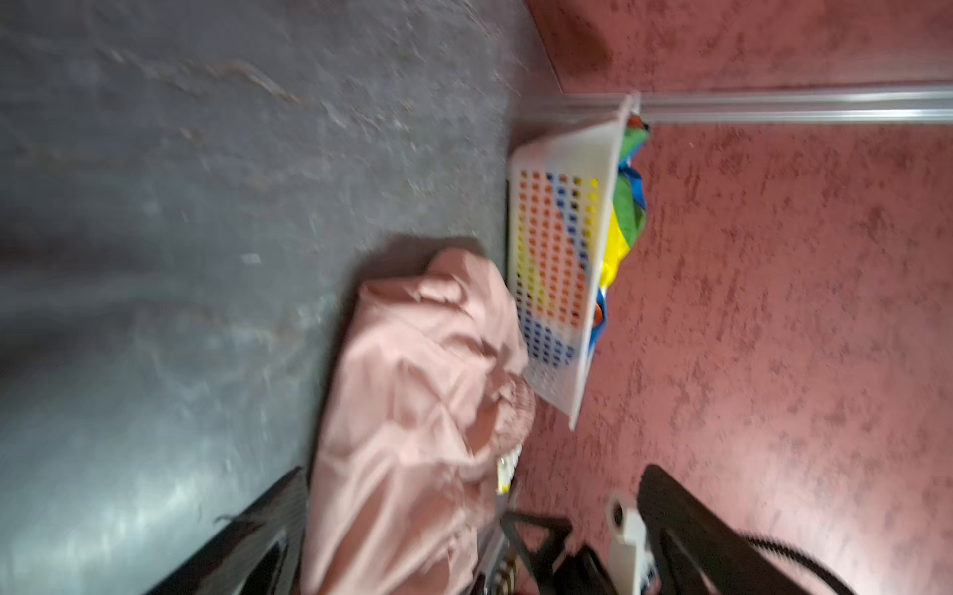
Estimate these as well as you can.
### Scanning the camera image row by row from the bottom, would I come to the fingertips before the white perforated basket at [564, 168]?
Yep.

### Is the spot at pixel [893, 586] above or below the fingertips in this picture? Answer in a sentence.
The spot at pixel [893, 586] appears below the fingertips in the picture.

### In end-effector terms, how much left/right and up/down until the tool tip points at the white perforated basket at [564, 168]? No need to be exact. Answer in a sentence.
Adjust 9cm right and 5cm up.

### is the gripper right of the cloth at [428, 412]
yep

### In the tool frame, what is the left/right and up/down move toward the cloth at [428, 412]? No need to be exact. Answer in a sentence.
Shift 3cm left and 7cm down.

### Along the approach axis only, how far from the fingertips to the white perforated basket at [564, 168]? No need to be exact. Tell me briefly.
About 26cm along the axis.

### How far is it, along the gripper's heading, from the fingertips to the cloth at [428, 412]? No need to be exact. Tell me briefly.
10cm from the fingertips.

